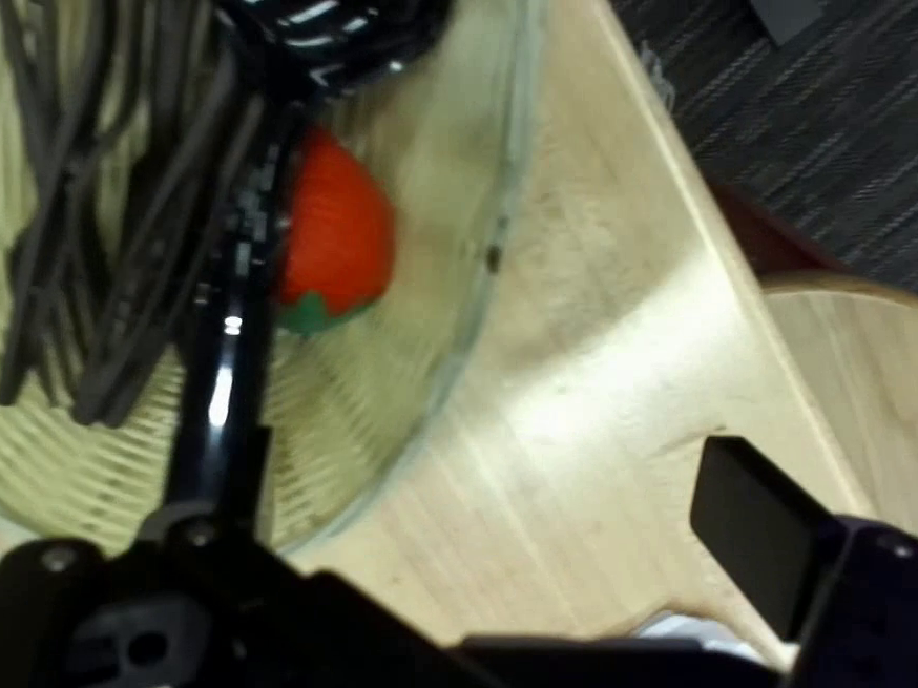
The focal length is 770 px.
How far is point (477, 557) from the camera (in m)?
0.255
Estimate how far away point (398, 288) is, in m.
0.199
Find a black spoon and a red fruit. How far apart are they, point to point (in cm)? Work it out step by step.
Black spoon: at (247, 263), depth ~ 18.1 cm
Red fruit: at (342, 231), depth ~ 18.4 cm
Difference across the image ~ 2.4 cm
Depth difference = 18.4 - 18.1 = 0.3 cm
Total distance = sqrt(difference across the image**2 + depth difference**2) = sqrt(2.4**2 + 0.3**2) = 2.4 cm
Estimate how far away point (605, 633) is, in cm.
25.6
